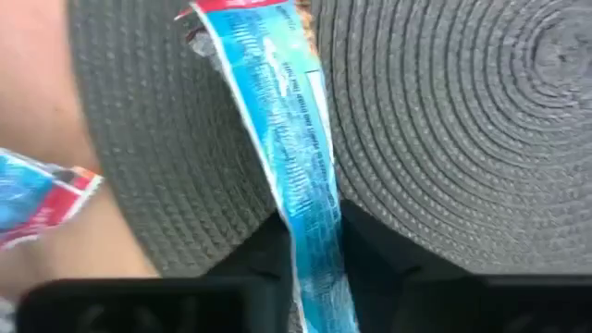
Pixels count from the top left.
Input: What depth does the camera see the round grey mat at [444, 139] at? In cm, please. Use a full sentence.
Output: In camera coordinates, the round grey mat at [444, 139] has a depth of 12.4 cm.
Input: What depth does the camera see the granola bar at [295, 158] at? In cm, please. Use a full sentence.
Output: In camera coordinates, the granola bar at [295, 158] has a depth of 8.4 cm.
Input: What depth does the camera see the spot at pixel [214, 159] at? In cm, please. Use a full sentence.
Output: In camera coordinates, the spot at pixel [214, 159] has a depth of 12.4 cm.
